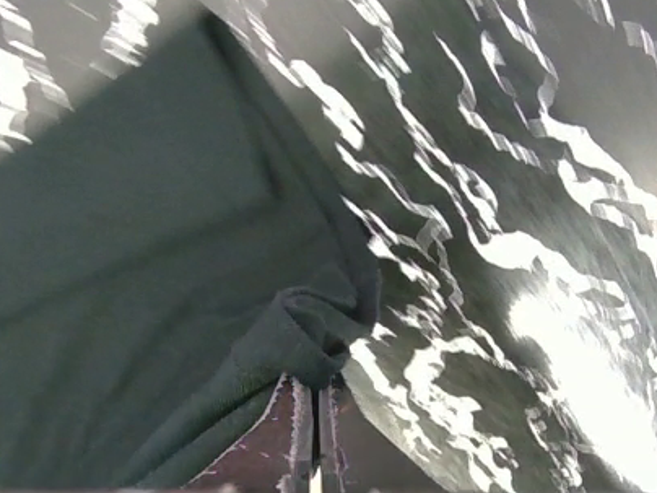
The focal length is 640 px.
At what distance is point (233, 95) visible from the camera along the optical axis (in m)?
0.382

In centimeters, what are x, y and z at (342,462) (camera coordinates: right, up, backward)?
(0.2, -3.1, -8.9)

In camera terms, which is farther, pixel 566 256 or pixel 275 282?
pixel 275 282

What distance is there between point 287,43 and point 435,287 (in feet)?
0.532

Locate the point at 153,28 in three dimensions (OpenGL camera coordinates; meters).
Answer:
(-0.106, 0.131, -0.394)

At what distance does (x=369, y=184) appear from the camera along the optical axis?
36.2 centimetres

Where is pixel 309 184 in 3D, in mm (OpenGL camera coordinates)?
(-11, 35, -371)

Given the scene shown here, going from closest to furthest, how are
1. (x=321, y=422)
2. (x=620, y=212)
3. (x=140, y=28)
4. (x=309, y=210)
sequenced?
1. (x=321, y=422)
2. (x=620, y=212)
3. (x=309, y=210)
4. (x=140, y=28)

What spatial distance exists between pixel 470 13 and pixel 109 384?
12.20 inches

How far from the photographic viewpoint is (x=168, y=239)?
0.393m

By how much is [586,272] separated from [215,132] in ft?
0.735

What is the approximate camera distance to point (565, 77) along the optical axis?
13.24 inches

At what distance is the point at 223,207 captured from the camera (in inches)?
15.10

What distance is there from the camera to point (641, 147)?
32.7cm

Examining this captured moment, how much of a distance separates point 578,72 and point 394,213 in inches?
4.66

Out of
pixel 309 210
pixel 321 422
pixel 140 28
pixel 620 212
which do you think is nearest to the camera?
pixel 321 422

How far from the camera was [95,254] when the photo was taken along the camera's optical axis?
0.407 meters

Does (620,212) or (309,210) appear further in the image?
(309,210)

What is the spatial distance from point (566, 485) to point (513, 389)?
0.060m

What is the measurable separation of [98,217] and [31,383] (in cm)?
12.5

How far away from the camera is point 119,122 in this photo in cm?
40.2

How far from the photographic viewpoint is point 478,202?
1.141 ft

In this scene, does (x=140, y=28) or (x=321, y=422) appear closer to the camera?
(x=321, y=422)
